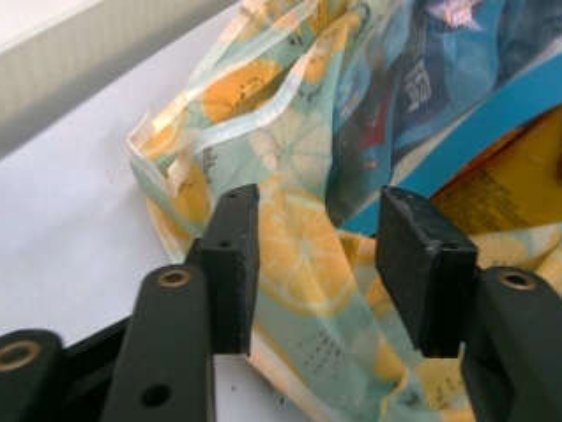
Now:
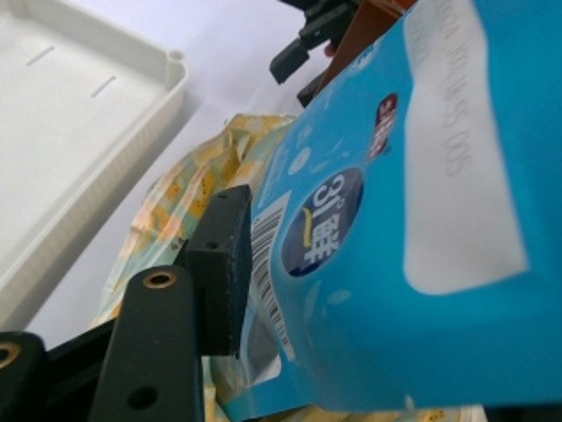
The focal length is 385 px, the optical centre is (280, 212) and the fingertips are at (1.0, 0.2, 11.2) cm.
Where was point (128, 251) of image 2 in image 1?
[231, 36]
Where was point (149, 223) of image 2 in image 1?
[263, 10]
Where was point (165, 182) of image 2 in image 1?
out of view
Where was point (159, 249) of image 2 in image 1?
[275, 37]
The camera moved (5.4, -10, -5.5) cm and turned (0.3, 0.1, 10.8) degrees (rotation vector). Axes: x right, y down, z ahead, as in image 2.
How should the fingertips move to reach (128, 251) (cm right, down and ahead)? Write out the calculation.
Match in image 1: (231, 36)
Lens distortion: small
With the camera's turn undone = (231, 36) rotated by (-0.3, -0.1, -10.8) degrees = (199, 51)
Shift in y = 51 − 251 = -200 px
Pixels from centre = 51 − 212 = -161 px
Depth = (focal length × move down − pixels from centre × move ahead) ÷ shift = (385 × (-10) − (-161) × (-5.5)) ÷ (-200) = (-3850 − 885.5) ÷ (-200) = -4735.5 ÷ (-200) = 23.7 cm
Right of the camera ≈ -9.5 cm
Down from the camera ≈ 2.5 cm
Offset = (right, down, depth) − fingertips = (-9.5, 2.5, 23.7) − (1.0, 0.2, 11.2) = (-10.5, 2.3, 12.5) cm
Is that point where the fingertips would close? no
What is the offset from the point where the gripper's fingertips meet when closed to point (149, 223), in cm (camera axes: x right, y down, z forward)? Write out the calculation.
Match in image 1: (263, 10)
Lens distortion: small
With the camera's turn undone = (263, 10) rotated by (-0.3, -0.1, -10.8) degrees = (225, 19)
Shift in y = 19 − 223 = -204 px
Pixels from centre = 19 − 212 = -193 px
Depth = (focal length × move down − pixels from centre × move ahead) ÷ shift = (385 × (-10) − (-193) × (-5.5)) ÷ (-204) = (-3850 − 1061.5) ÷ (-204) = -4911.5 ÷ (-204) = 24.1 cm
Right of the camera = (x − centre x) × depth ÷ focal length = (149 − 280) × 24.1 ÷ 385 = -8.2 cm
Down from the camera = (y − centre y) × depth ÷ focal length = (223 − 212) × 24.1 ÷ 385 = 0.7 cm
Offset = (right, down, depth) − fingertips = (-8.2, 0.7, 24.1) − (1.0, 0.2, 11.2) = (-9.2, 0.5, 12.9) cm
Is that point where the fingertips would close? no
